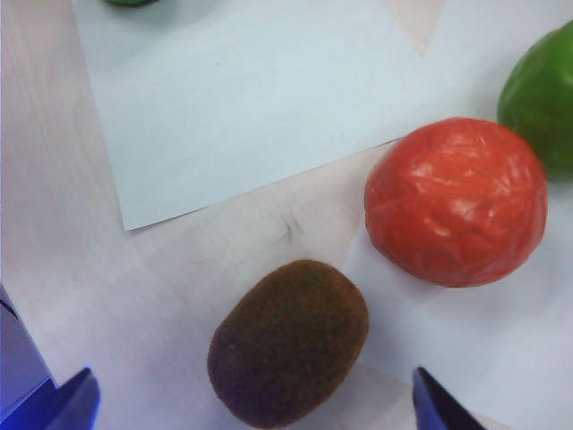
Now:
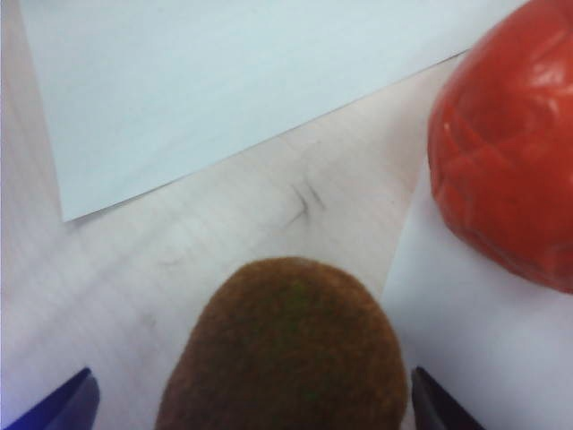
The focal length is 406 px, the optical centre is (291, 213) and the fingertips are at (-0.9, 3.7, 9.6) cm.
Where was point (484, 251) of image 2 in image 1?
[390, 258]
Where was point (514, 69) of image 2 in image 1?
[403, 165]
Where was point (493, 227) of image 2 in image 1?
[392, 243]
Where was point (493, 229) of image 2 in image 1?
[393, 244]
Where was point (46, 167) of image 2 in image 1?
[110, 192]
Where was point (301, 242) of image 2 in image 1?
[285, 252]
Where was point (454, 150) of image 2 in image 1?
[375, 202]
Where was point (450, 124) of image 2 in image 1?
[374, 189]
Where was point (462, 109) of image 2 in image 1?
[380, 182]
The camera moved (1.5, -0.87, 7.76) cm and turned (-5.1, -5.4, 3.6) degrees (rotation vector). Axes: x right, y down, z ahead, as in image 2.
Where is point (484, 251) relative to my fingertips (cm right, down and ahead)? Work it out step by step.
Same point in image 1: (390, 258)
Lens distortion: small
Without the rotation = (390, 258) rotated by (5.1, 5.4, -3.6) degrees = (433, 215)
Disparity in x = 433 - 484 = -51 px
Pixels from centre = 433 - 291 = 142 px
Depth = (focal length * move right - pixels from centre * move ahead) / disparity = (406 * 1.5 - 142 * 7.76) / (-51) = (609 - 1101.92) / (-51) = -492.92 / (-51) = 9.7 cm
Right of the camera = (x - centre x) * depth / focal length = (484 - 291) * 9.7 / 406 = 4.6 cm
Down from the camera = (y - centre y) * depth / focal length = (251 - 213) * 9.7 / 406 = 0.9 cm
Offset = (right, down, depth) - fingertips = (4.6, 0.9, 9.7) - (-0.9, 3.7, 9.6) = (5.5, -2.8, 0.1) cm
If I closed now, would that point be between the fingertips? no
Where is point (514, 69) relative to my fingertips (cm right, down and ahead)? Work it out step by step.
Same point in image 1: (403, 165)
Lens distortion: small
Without the rotation = (403, 165) rotated by (5.1, 5.4, -3.6) degrees = (443, 117)
Disparity in x = 443 - 514 = -71 px
Pixels from centre = 443 - 291 = 152 px
Depth = (focal length * move right - pixels from centre * move ahead) / disparity = (406 * 1.5 - 152 * 7.76) / (-71) = (609 - 1179.52) / (-71) = -570.52 / (-71) = 8.0 cm
Right of the camera = (x - centre x) * depth / focal length = (514 - 291) * 8.0 / 406 = 4.4 cm
Down from the camera = (y - centre y) * depth / focal length = (69 - 213) * 8.0 / 406 = -2.8 cm
Offset = (right, down, depth) - fingertips = (4.4, -2.8, 8.0) - (-0.9, 3.7, 9.6) = (5.3, -6.5, -1.6) cm
If I closed now, would that point be between the fingertips? no
